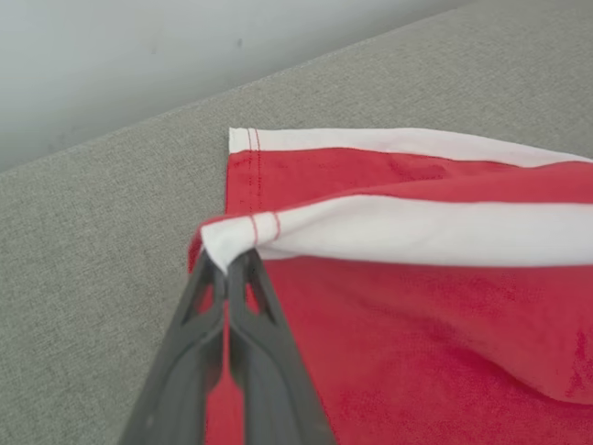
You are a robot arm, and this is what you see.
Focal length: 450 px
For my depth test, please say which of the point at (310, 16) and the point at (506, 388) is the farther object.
The point at (310, 16), I'd say.
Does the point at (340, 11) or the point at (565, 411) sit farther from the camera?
the point at (340, 11)
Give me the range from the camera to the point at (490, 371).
Estimated at 8.7in.
